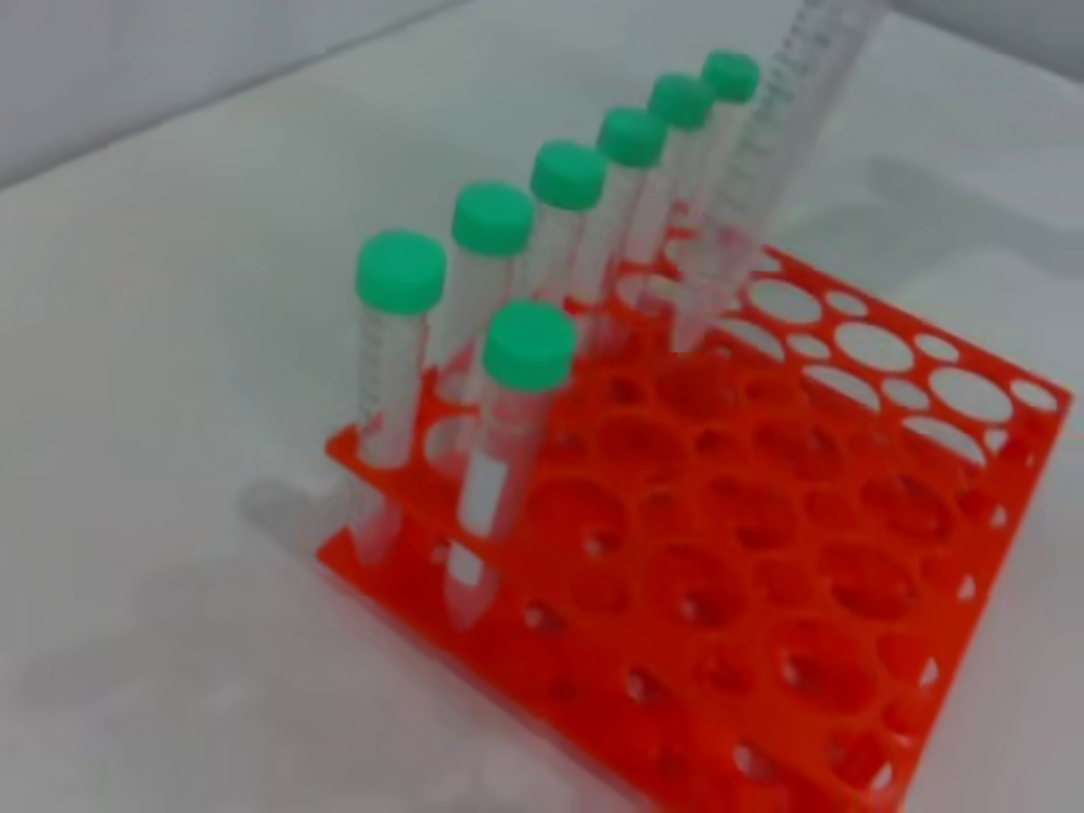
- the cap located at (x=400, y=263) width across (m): 0.020
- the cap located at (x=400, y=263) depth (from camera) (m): 0.236
